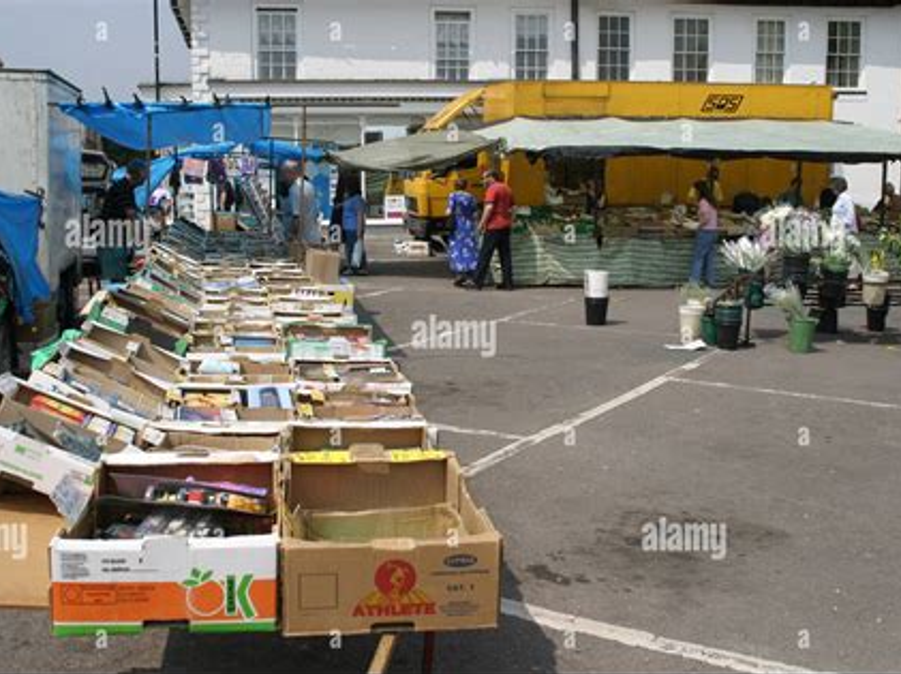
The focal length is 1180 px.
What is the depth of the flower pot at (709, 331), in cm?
1381.2
